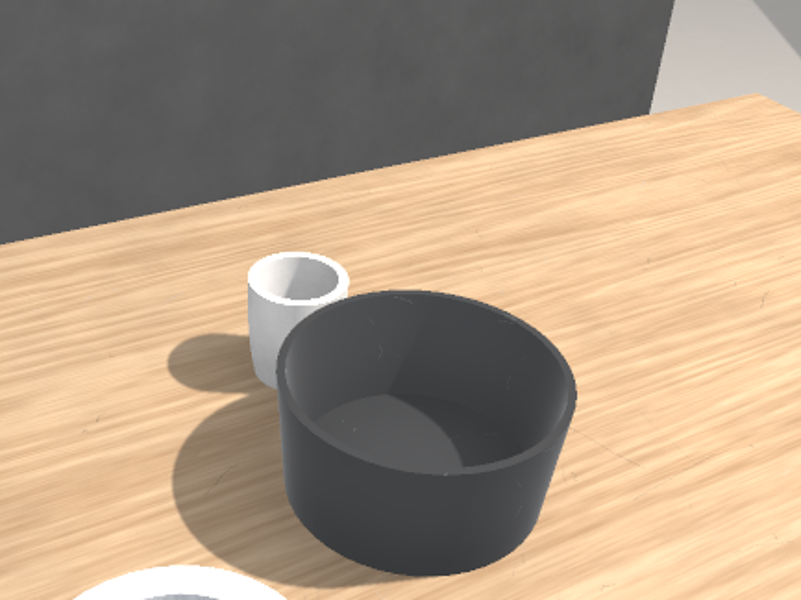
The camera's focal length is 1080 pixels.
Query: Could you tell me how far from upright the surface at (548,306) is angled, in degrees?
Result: 90
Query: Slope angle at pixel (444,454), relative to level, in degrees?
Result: 0
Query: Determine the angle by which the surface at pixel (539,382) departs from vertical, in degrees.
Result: 5
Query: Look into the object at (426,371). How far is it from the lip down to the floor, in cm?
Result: 6
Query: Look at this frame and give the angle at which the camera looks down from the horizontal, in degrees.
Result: 33
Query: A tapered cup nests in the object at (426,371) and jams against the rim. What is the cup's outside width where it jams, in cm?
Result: 12
